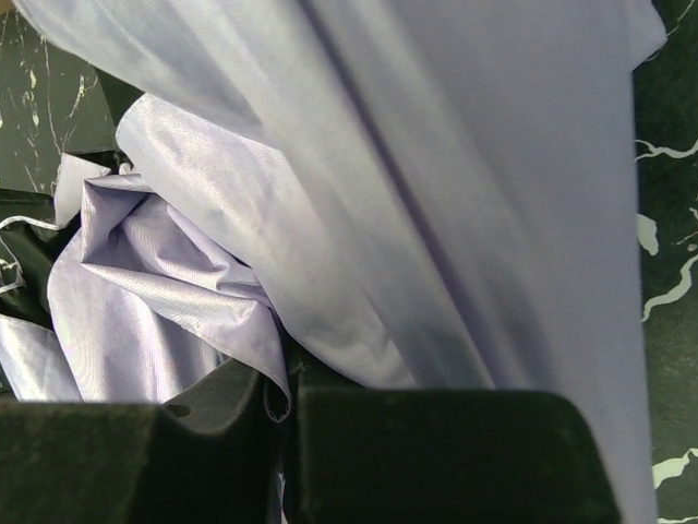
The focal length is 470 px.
- how far between pixel x=628, y=346 and pixel x=249, y=280
[1] 0.066 m
[2] 0.098 m
- [2] 0.098 m
- Depth to pixel x=594, y=132, please.
[1] 0.109 m
[2] 0.069 m
- [1] 0.109 m
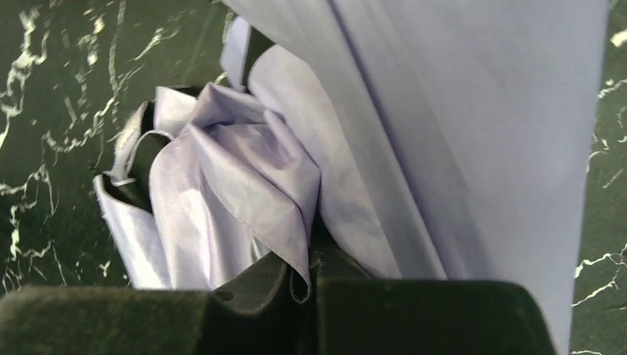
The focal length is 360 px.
- how far between pixel x=29, y=281 and pixel x=187, y=78
[1] 0.268 m
[2] 0.165 m
[3] 0.102 m
[4] 0.434 m
- [1] 0.268 m
- Depth to pixel x=201, y=77, please.
[1] 0.224 m
[2] 0.085 m
[3] 0.052 m
[4] 0.138 m
- [1] 0.224 m
